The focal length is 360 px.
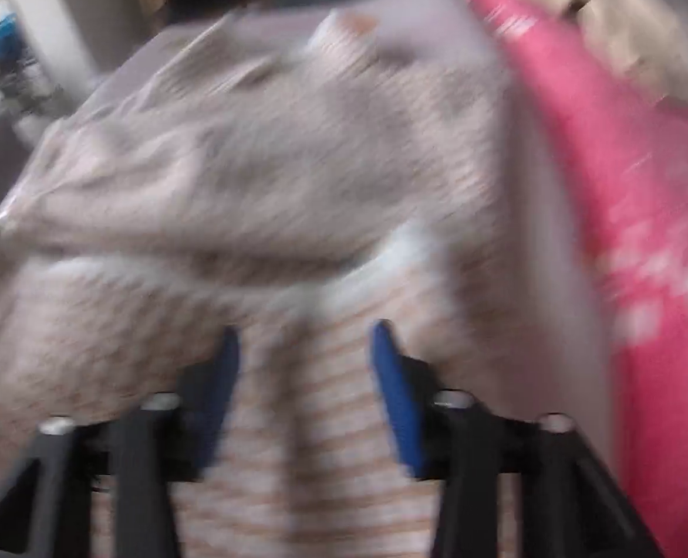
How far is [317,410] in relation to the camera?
150 mm

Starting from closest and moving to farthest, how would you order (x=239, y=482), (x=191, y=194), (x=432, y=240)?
(x=239, y=482)
(x=432, y=240)
(x=191, y=194)

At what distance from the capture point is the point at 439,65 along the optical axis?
0.252m

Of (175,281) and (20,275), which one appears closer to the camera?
(175,281)

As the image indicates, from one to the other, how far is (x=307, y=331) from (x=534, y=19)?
0.450m

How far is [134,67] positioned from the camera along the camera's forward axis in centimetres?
44.5

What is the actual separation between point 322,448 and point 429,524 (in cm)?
5.6

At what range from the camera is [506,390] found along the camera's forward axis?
15.2 cm

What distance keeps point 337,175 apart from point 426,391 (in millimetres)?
149

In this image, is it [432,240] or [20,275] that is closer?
[432,240]

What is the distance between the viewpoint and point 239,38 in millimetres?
349

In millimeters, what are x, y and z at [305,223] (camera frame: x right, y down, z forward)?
(-20, -29, 184)

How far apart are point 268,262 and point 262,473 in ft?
0.341

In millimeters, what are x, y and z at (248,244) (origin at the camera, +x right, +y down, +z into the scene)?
(-49, -18, 181)

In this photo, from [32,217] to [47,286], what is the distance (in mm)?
89

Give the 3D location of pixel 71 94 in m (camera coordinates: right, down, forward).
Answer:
(-1.266, -0.854, 1.169)

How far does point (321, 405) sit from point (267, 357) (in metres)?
0.033

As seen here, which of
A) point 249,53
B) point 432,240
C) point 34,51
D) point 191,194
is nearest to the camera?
point 432,240

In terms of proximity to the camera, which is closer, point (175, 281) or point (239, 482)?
point (239, 482)

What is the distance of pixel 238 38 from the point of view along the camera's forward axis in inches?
13.72

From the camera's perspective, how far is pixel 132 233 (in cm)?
18.8

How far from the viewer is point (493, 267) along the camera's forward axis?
17.5 centimetres

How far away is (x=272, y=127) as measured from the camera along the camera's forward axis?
0.768 ft
